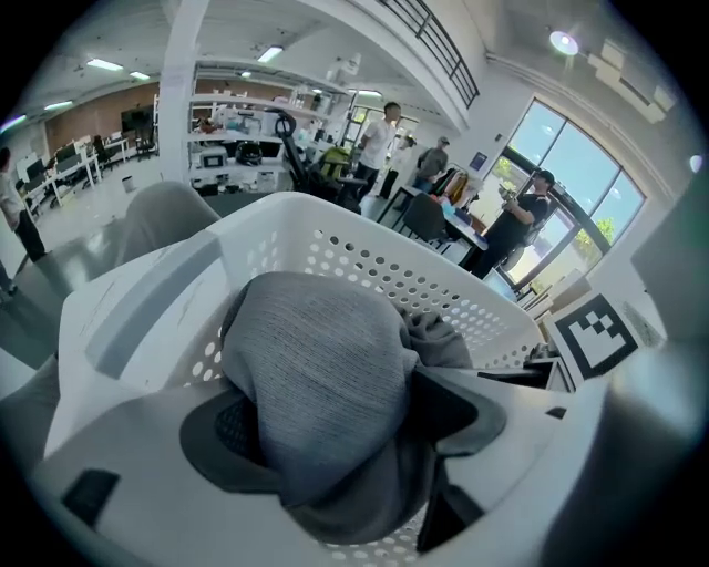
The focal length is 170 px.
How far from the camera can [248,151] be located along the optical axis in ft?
5.06

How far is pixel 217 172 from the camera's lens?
1398mm

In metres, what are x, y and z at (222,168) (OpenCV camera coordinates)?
(-1.538, -1.363, 1.422)

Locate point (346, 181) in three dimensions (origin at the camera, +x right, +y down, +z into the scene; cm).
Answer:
(-5.2, -75.1, 109.4)

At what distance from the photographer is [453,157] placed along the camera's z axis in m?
3.23

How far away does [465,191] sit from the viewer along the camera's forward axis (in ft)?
9.81

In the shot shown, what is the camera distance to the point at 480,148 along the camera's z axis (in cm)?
275.4

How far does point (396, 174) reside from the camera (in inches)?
128.60

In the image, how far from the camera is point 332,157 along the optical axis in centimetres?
157.5

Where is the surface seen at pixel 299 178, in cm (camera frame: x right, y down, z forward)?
(-40.5, -80.2, 110.8)

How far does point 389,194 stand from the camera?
3583 millimetres

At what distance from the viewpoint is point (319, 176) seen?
1.26 meters
